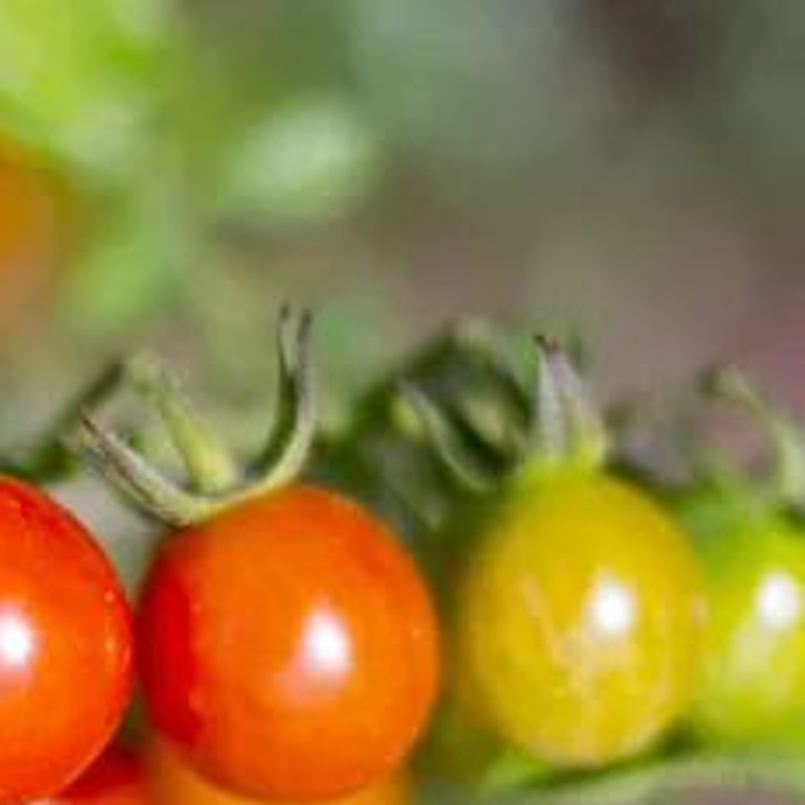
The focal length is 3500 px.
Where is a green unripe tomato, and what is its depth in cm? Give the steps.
Pixel: (575, 621)
Endpoints: (568, 764), (582, 474)
Span in pixels = √((582 − 568)² + (764 − 474)²) = 290 px
Real span ≈ 2.1 cm
Distance from the camera = focal length × real span / span in pixels = 3500 × 2.1 / 290 = 25.3 cm
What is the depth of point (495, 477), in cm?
25.3
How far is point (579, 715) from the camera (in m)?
0.249
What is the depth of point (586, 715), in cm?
24.9
